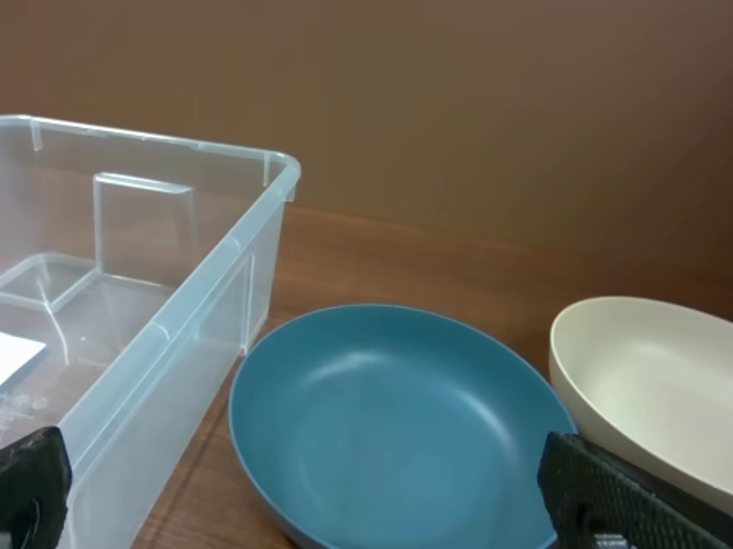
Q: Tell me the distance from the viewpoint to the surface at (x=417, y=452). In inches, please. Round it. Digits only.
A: 13
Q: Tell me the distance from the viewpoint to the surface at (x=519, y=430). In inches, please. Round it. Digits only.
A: 13
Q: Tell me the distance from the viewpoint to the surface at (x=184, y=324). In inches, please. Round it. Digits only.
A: 8
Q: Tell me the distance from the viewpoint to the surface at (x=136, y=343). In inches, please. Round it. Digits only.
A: 7
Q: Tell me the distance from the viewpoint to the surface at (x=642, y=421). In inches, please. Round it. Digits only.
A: 15
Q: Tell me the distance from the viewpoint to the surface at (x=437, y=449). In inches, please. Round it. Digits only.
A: 13
